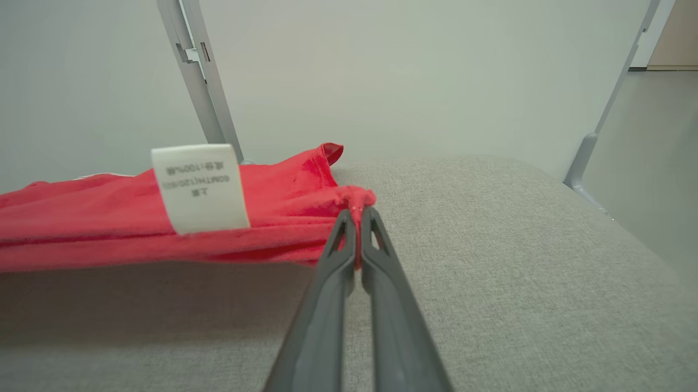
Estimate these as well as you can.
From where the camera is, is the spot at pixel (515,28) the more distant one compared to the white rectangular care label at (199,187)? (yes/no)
Yes.
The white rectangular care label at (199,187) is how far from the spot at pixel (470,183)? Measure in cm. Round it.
30 cm.
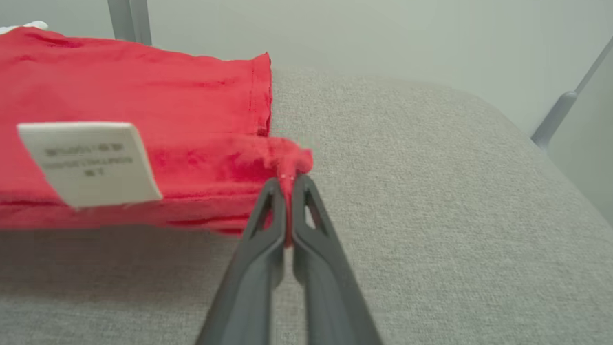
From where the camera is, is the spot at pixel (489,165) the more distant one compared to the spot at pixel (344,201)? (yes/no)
Yes.
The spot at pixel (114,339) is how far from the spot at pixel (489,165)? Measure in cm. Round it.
31 cm.
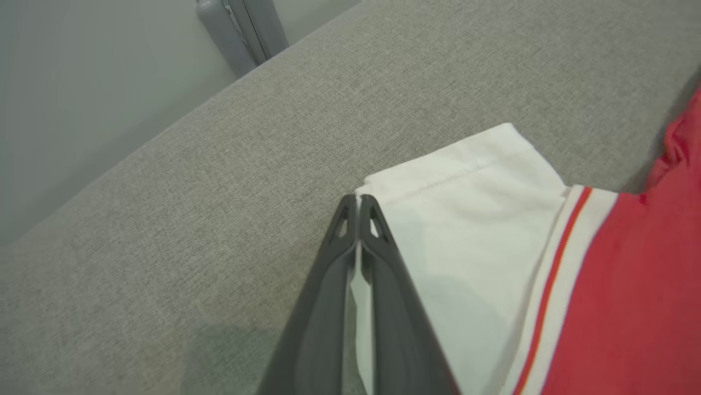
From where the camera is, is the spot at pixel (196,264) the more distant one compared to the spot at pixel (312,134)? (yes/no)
No.
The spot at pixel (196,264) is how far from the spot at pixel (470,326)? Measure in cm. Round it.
14 cm.
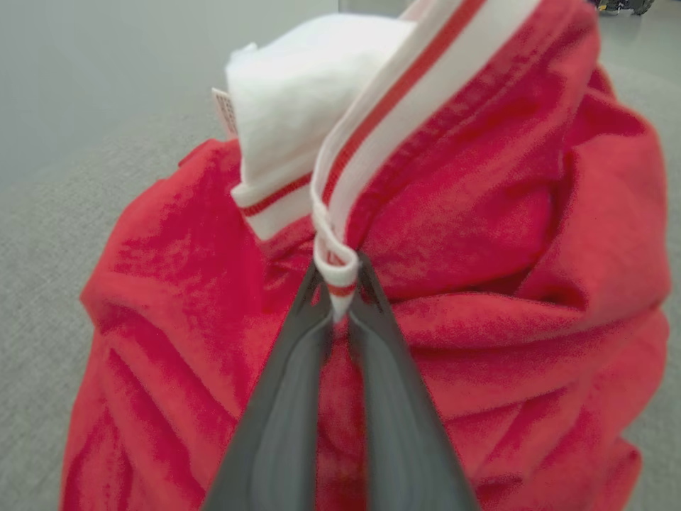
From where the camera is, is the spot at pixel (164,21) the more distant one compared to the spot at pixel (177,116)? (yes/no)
Yes.
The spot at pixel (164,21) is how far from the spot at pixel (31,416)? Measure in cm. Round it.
65 cm.
